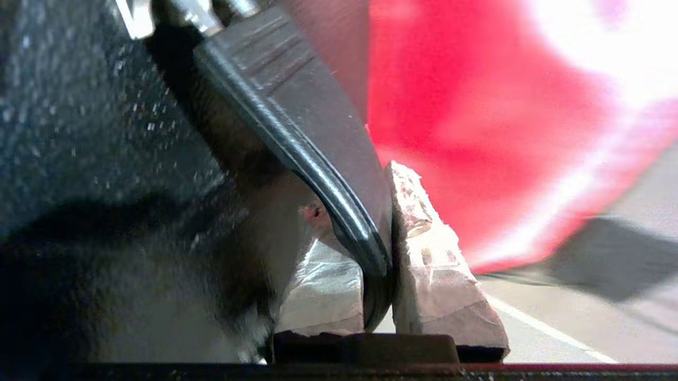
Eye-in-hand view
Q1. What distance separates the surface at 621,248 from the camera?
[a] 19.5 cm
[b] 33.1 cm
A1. [b] 33.1 cm

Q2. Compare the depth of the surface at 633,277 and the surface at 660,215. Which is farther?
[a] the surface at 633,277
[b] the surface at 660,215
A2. [a] the surface at 633,277

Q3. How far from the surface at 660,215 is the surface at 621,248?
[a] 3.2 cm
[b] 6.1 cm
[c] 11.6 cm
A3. [b] 6.1 cm

